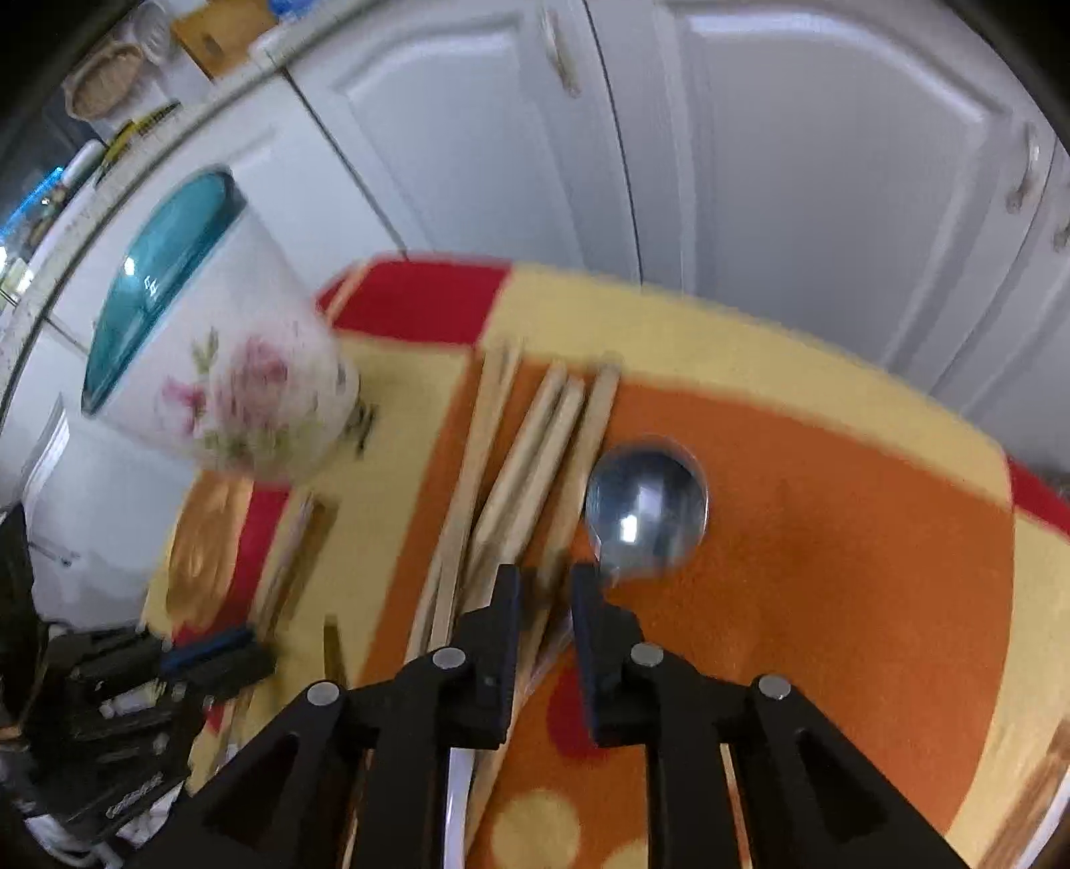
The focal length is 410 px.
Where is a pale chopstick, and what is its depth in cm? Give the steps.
Pixel: (536, 418)
Edge pixels: (468, 568), (562, 364)
Span in pixels = √((562 − 468)² + (568 − 364)²) = 225 px
Physical span ≈ 8.6 cm
Distance = focal length × physical span ÷ span in pixels = 410 × 8.6 ÷ 225 = 15.7 cm
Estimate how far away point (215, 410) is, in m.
0.121
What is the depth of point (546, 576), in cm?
13.2
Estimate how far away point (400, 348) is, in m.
0.202
